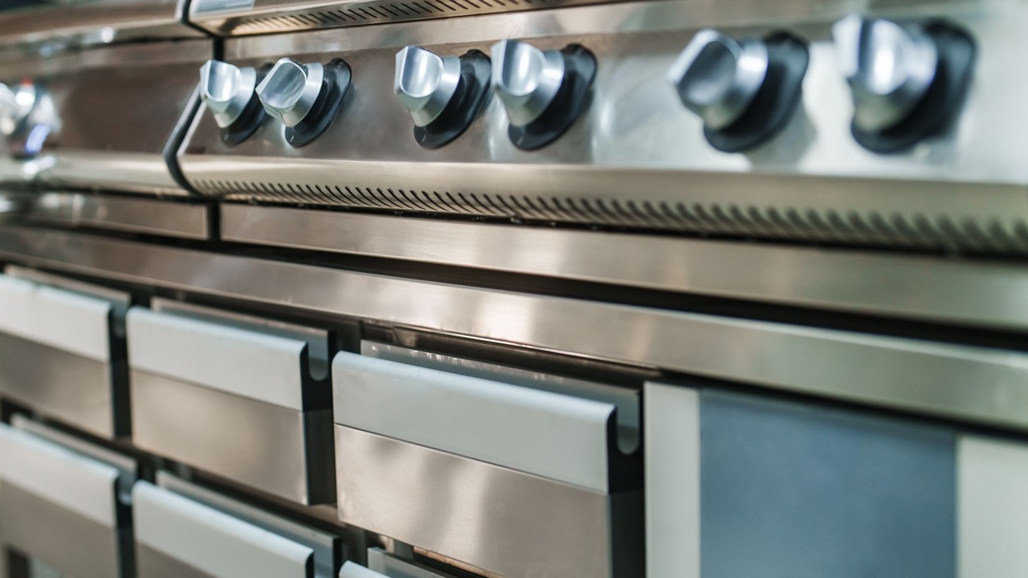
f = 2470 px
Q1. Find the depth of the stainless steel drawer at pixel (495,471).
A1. roughly 2.04 metres

